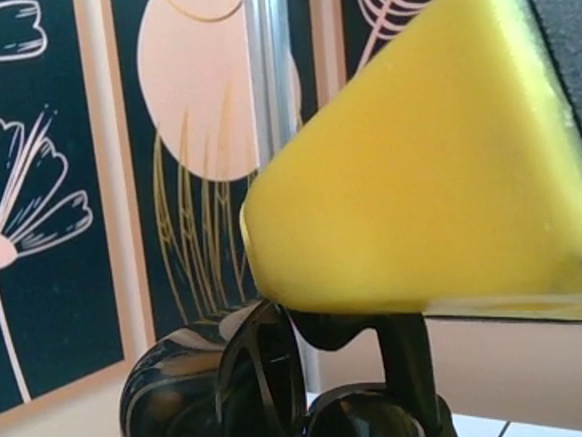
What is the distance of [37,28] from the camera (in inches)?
23.03

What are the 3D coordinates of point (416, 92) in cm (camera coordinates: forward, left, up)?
(6.2, -1.2, 1.2)

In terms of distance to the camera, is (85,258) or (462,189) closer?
(462,189)

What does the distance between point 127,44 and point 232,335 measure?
2.097 ft

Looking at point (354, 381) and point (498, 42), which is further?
point (354, 381)

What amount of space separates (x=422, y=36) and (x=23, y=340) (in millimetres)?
569

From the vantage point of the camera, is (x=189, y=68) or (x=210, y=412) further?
(x=189, y=68)

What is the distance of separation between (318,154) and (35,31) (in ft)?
1.904

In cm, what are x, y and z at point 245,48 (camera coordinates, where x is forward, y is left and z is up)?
(82.5, 5.4, 21.2)

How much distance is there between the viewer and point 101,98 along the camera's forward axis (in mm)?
640

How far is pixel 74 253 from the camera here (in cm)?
60.9

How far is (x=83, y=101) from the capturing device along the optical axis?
0.623 m

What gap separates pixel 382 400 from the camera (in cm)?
7.0

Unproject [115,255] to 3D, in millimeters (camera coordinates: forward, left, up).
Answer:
(648, 170, -37)

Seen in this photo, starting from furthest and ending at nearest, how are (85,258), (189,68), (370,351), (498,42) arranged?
(370,351) > (189,68) > (85,258) > (498,42)

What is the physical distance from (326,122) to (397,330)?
0.028 metres

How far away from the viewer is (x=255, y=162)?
0.838 m

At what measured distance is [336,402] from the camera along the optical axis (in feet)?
0.236

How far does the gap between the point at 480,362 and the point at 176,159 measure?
1.398 ft

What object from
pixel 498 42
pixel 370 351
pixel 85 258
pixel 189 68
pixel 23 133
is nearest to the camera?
pixel 498 42

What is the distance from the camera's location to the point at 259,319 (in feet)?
0.268

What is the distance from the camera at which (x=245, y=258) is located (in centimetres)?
81.8

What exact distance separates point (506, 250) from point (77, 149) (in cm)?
60.2
